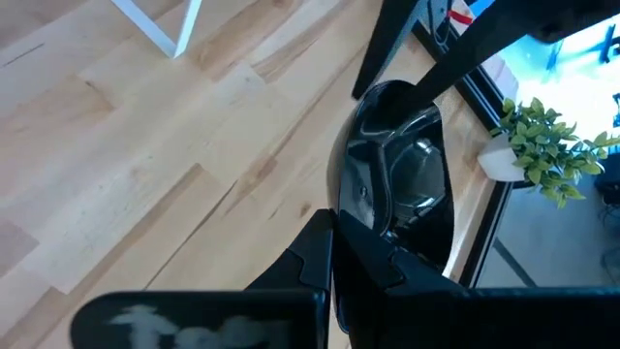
Query: What's the range from the camera to the glossy black rounded mini plate at (397, 166)? A rough figure will do.
Result: The depth is 0.14 m.
Query: What's the depth of pixel (449, 68) in this frame? A rough figure will do.
Result: It's 0.12 m away.
Query: What is the distance between pixel (315, 106) and the glossy black rounded mini plate at (397, 166), measured point to point? A rough figure will do.
Result: Close to 0.28 m.
Query: What depth does the camera see pixel (190, 241) at? A rough figure will do.
Result: 0.31 m from the camera.
Query: Along the viewing direction, how far away is pixel (611, 201)? A rough figure will do.
Result: About 2.80 m.
Query: Please tell me the depth of pixel (140, 93) as seen from the camera. A rough figure will do.
Result: It's about 0.31 m away.
